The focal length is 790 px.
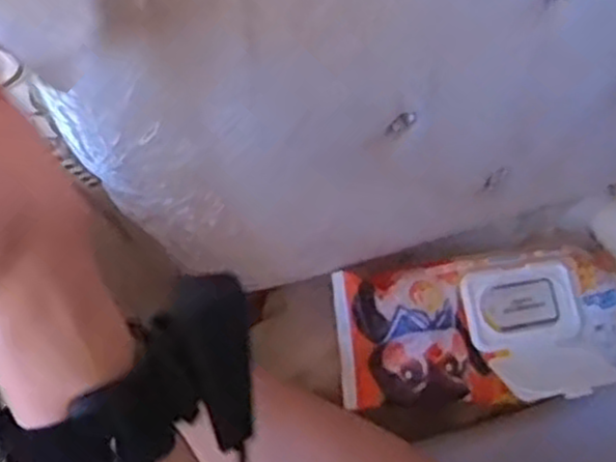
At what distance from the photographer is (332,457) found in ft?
1.80

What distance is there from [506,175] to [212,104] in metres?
0.32

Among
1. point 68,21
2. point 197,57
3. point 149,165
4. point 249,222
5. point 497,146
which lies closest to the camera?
point 68,21

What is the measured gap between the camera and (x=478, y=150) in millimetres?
625

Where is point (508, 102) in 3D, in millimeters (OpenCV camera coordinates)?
(146, -95, 588)

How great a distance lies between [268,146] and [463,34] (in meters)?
0.14

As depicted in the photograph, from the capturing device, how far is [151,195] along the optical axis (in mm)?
486

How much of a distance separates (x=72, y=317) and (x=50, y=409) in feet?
0.11

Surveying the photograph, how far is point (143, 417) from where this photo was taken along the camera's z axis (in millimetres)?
290

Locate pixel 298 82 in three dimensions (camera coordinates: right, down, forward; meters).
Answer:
(-0.006, -0.082, 0.433)

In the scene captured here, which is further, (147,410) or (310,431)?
(310,431)

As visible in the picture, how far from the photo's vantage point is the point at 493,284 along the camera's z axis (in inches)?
26.05

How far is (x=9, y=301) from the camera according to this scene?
25.8cm

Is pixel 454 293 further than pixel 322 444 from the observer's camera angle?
Yes

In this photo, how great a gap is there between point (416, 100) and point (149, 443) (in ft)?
1.05

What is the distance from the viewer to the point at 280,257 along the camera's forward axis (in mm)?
597

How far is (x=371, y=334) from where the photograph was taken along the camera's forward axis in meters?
0.64

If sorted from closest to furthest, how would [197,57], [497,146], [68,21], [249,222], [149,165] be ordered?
[68,21]
[197,57]
[149,165]
[249,222]
[497,146]

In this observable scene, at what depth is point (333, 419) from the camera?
565 mm

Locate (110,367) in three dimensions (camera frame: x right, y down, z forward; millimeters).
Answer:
(-71, 49, 281)

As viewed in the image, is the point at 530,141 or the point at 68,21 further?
the point at 530,141

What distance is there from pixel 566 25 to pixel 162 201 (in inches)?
11.54

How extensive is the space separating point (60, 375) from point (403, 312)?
0.39 metres
